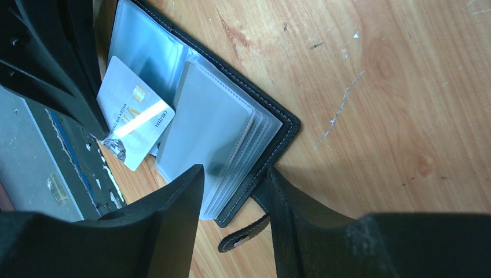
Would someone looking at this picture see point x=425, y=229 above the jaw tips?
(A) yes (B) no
B
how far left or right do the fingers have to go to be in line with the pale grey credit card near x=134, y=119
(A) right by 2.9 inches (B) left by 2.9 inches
B
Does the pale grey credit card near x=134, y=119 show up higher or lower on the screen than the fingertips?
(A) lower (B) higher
B
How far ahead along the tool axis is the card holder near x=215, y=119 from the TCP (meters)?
0.019 meters.
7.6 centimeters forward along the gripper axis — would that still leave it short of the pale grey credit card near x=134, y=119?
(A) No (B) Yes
A
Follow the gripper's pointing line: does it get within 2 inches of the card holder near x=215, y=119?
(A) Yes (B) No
A
